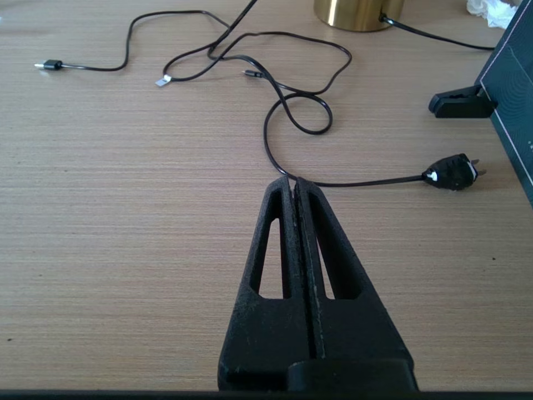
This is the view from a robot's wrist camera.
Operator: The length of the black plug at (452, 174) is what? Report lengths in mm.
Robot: 49 mm
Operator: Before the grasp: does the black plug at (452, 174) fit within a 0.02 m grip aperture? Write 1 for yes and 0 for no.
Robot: 0
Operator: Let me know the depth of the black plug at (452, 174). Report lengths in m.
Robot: 0.333 m
